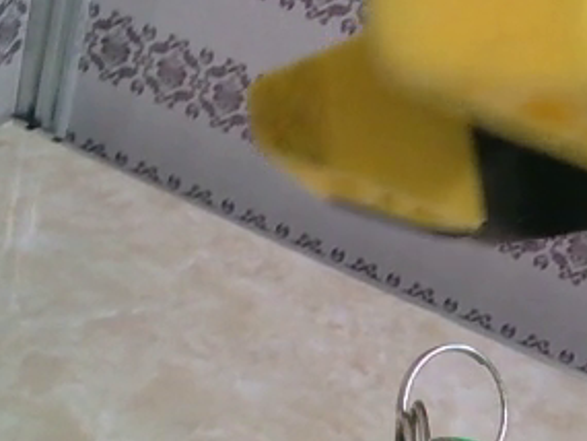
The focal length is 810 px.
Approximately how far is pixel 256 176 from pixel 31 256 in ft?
0.84

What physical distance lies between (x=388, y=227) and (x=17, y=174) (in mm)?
320

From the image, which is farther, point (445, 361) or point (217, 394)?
point (445, 361)

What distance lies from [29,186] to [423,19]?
0.60 m

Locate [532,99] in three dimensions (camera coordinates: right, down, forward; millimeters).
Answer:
(33, -17, 110)

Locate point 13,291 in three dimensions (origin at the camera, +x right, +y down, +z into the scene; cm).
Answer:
(-17.9, 4.6, 55.6)

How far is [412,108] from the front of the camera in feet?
0.60

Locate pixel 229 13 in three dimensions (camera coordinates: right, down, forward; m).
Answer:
(-0.055, -0.187, 0.747)

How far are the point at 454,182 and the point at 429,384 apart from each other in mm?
422

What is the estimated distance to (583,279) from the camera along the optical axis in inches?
27.78

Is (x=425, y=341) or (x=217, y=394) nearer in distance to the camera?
(x=217, y=394)

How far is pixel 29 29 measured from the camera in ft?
2.60

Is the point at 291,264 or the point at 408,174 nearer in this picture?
the point at 408,174

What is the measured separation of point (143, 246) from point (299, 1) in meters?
0.25

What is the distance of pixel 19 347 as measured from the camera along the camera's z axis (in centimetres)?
51.2

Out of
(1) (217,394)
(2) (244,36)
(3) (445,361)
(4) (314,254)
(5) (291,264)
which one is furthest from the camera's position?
(4) (314,254)

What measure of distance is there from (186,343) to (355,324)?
139mm

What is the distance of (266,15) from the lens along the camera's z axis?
2.409ft

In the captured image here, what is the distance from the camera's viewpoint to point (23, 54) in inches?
31.61

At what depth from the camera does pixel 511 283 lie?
73.3 cm

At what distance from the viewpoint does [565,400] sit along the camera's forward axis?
60.9cm

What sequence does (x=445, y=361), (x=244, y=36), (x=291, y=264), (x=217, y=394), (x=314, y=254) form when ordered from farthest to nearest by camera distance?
(x=314, y=254) > (x=244, y=36) > (x=291, y=264) > (x=445, y=361) > (x=217, y=394)

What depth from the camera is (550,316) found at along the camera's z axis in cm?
72.9
